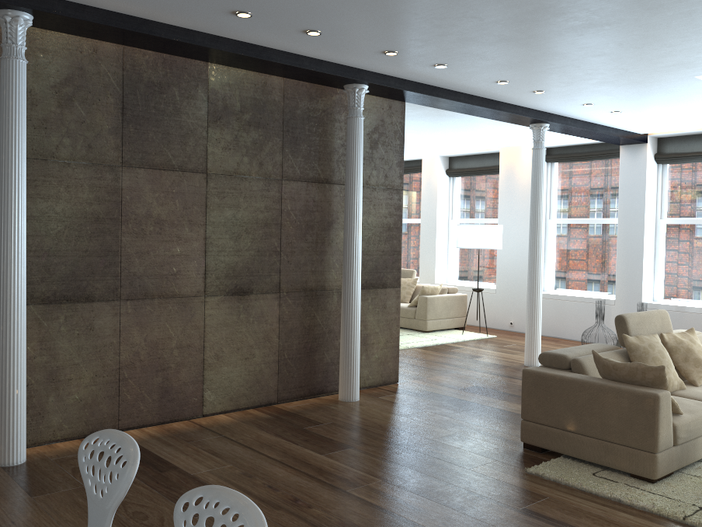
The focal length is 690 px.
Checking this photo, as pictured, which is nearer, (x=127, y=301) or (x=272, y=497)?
(x=272, y=497)

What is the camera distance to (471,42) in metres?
5.18

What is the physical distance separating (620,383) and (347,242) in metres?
2.67

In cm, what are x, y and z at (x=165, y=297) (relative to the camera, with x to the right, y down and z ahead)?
(-146, 27, 539)

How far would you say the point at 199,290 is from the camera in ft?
18.3

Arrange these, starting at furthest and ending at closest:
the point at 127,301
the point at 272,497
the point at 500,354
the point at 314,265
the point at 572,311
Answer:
the point at 572,311, the point at 500,354, the point at 314,265, the point at 127,301, the point at 272,497

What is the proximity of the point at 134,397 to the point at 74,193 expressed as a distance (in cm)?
161

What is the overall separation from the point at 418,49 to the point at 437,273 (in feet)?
24.8

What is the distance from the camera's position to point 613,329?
10072 mm

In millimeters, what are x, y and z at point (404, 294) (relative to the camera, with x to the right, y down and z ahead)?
(913, 532, 11702)

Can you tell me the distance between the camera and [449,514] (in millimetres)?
3843

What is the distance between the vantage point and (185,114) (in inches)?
214

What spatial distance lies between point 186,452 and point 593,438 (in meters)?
2.76

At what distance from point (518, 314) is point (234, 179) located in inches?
269

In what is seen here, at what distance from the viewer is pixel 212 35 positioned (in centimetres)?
508

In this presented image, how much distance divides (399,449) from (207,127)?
2.94 m

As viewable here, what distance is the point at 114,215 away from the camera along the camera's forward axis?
16.7ft

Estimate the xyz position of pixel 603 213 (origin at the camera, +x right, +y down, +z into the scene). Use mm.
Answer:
(3841, -763, 10546)

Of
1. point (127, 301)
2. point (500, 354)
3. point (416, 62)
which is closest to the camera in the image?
point (127, 301)

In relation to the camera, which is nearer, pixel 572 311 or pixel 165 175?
pixel 165 175

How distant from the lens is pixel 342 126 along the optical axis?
652 cm

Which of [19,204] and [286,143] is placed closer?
[19,204]

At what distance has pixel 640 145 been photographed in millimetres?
9724
